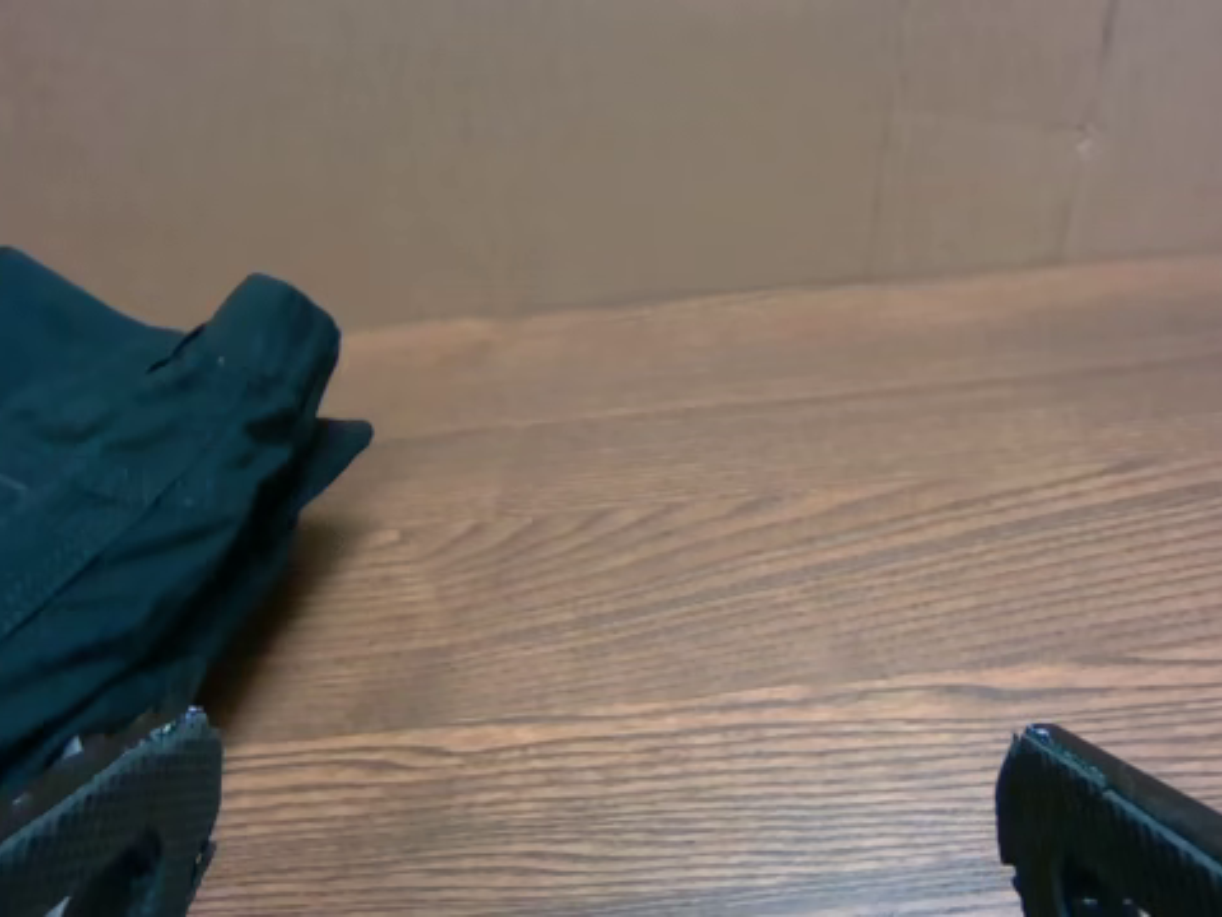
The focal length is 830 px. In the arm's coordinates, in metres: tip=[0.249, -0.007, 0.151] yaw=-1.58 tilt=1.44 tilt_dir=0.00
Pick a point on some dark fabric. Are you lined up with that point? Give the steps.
Dark fabric: pixel (67, 459)
Spot straight below the gripper: below the image
Error right in the image: about -0.187 m
Error up in the image: about 0.168 m
Image right, in the arm's axes = (cos(yaw), sin(yaw)) = (cos(-1.58), sin(-1.58)) = (-0.009, -1.000)
Image up, in the arm's axes = (-sin(yaw), cos(yaw)) = (1.000, -0.009)
Move = error right * image right + error up * image up = -0.187 * (-0.009, -1.000) + 0.168 * (1.000, -0.009) = (0.170, 0.185) m
Target = tip + move = (0.249, -0.007) + (0.170, 0.185) = (0.419, 0.178) m
Length of the move = sqrt(0.170^2 + 0.185^2) = 0.251 m
Lined up (within 0.02 m)? 0.251 >= 0.02, so no
